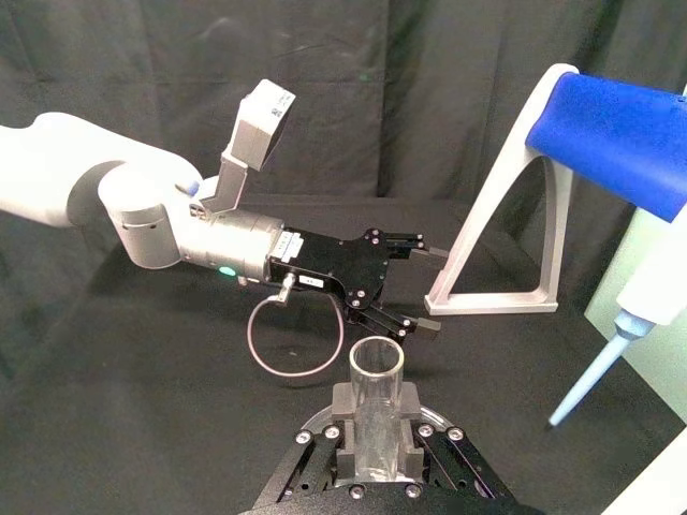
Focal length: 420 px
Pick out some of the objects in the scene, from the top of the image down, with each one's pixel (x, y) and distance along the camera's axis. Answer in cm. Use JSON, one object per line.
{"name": "white plastic stand", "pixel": [514, 155], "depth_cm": 41.0}
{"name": "blue and white pipette", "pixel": [656, 293], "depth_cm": 22.7}

